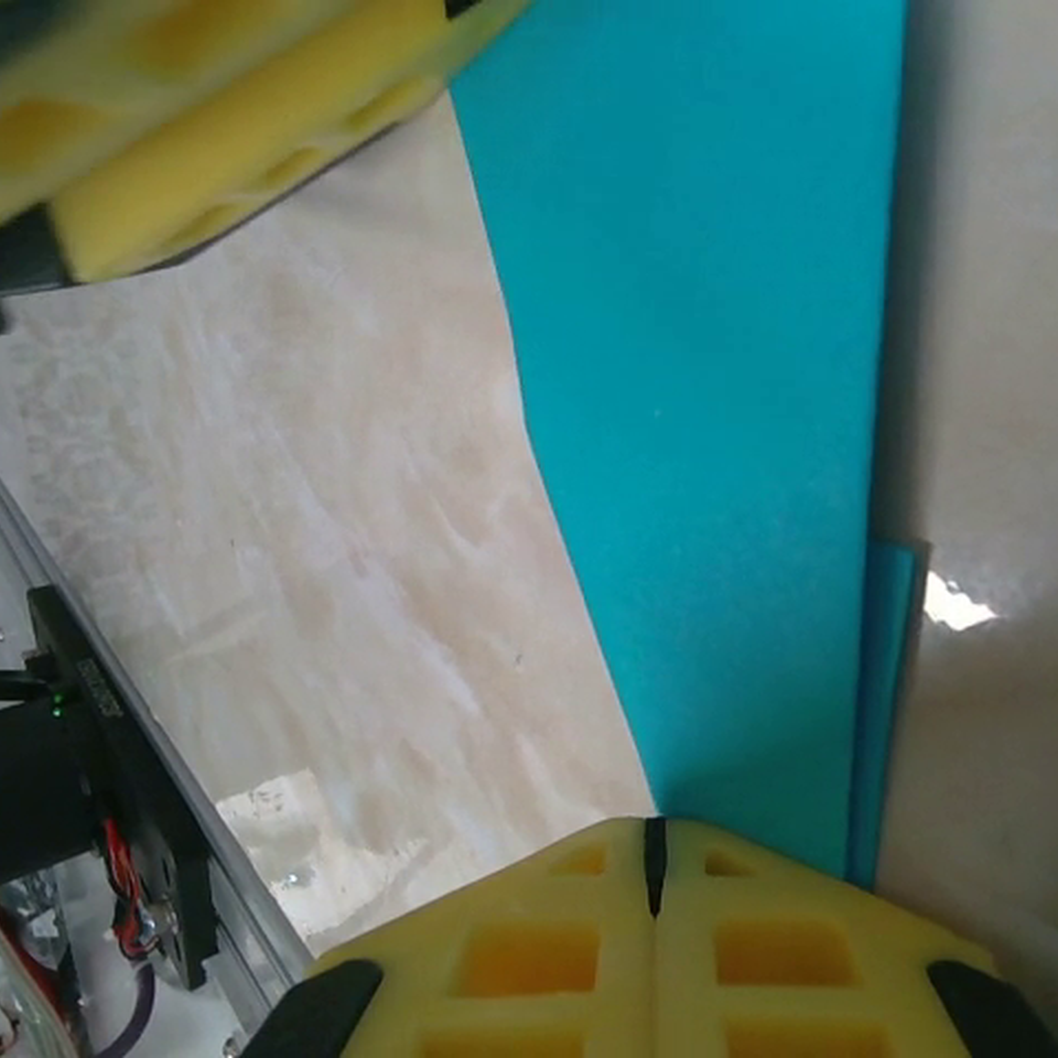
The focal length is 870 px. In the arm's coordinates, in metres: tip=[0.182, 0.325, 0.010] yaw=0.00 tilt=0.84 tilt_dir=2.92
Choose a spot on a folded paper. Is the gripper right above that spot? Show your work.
Folded paper: pixel (699, 397)
Spot straight below the gripper: (682, 853)
Gap right in the image ≈ 0.004 m
Gap up in the image ≈ 0.051 m
Image right, in the arm's axes = (cos(yaw), sin(yaw)) = (cos(0.00), sin(0.00)) = (1.000, 0.000)
Image up, in the arm's axes = (-sin(yaw), cos(yaw)) = (0.000, 1.000)
Move = gap right × image right + gap up × image up = 0.004 × (1.000, 0.000) + 0.051 × (0.000, 1.000) = (0.004, 0.051) m
Goal = tip + move = (0.182, 0.325) + (0.004, 0.051) = (0.186, 0.376) m
Length of the move = √(0.004² + 0.051²) = 0.051 m
Lined up (within 0.02 m)? 0.051 ≥ 0.02, so no
